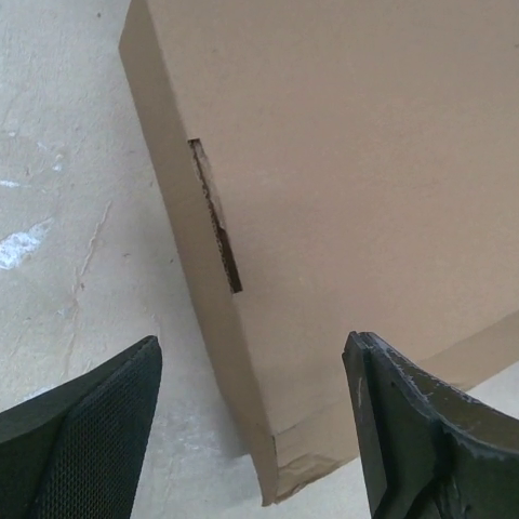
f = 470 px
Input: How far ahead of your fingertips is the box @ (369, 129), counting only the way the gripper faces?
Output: 9.9 centimetres
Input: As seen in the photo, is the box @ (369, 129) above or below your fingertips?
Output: above
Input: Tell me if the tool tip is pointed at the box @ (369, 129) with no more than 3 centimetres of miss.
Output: nope
